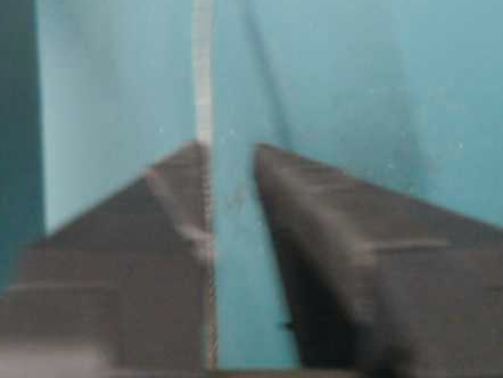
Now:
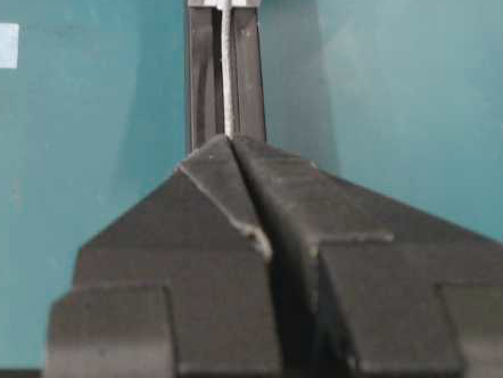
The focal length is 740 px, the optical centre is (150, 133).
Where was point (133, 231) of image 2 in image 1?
on the gripper
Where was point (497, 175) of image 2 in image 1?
[213, 50]
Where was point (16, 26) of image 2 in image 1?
out of view
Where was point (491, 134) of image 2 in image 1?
[212, 2]
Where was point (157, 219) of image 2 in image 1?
on the gripper
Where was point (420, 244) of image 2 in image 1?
on the gripper
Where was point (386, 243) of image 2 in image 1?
on the gripper
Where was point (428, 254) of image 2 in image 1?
on the gripper
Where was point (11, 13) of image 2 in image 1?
out of view
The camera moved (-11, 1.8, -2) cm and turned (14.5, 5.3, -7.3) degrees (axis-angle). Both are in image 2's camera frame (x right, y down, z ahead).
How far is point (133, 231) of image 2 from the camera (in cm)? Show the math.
In image 1: it moves with the camera, so can't triangulate
Estimated depth ≈ 9.2 cm
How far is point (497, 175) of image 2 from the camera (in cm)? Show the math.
In image 1: (213, 50)
Lens distortion: small
With the camera's turn undone = (213, 50) rotated by (-14.5, -5.3, 7.3) degrees = (142, 242)
Parallax in x = 142 - 497 = -355 px
Pixels from centre = 142 - 150 = -8 px
Depth = (focal length × move right - pixels from centre × move ahead) / parallax = (740 × (-11) - (-8) × (-2)) / (-355) = (-8140 - 16) / (-355) = -8156 / (-355) = 23.0 cm
